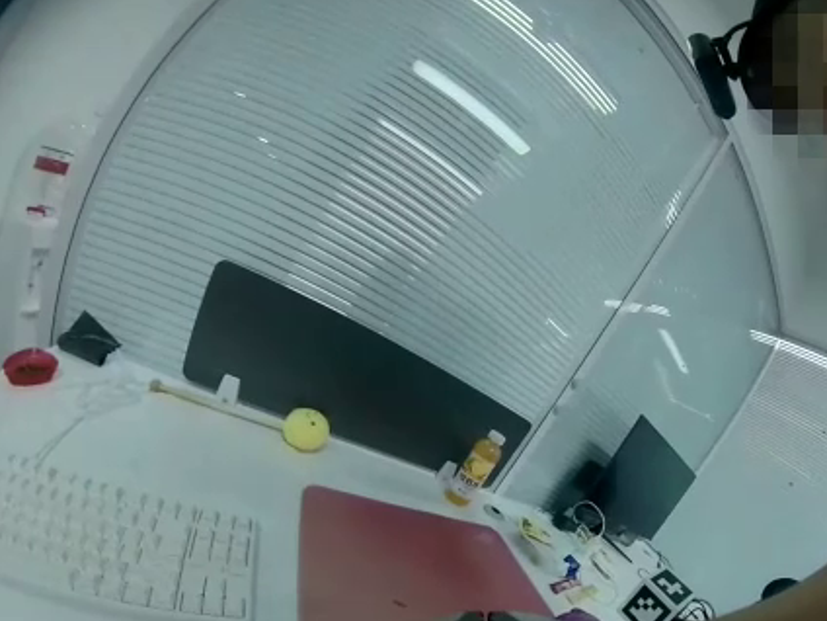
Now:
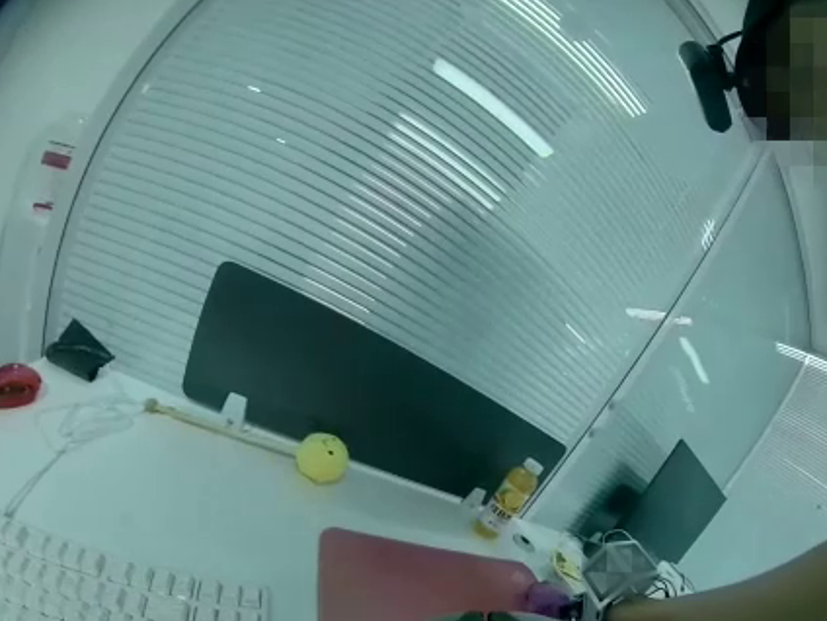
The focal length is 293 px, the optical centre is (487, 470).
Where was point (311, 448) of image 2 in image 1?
[295, 420]
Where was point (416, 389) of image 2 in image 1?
[390, 369]
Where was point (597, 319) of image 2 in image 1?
[556, 305]
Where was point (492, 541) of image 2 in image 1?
[462, 508]
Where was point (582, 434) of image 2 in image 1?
[547, 411]
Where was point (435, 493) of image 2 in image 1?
[411, 466]
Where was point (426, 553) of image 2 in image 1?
[399, 512]
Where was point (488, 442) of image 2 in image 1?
[457, 418]
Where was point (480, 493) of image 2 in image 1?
[452, 466]
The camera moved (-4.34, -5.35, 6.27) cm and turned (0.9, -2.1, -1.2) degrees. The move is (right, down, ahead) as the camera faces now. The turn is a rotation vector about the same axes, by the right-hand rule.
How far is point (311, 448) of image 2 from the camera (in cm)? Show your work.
Same point in image 1: (295, 420)
Lens distortion: too large to triangulate
Depth ~ 41.8 cm
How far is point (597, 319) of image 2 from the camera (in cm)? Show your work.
Same point in image 1: (556, 305)
Lens distortion: too large to triangulate
Depth ~ 59.7 cm
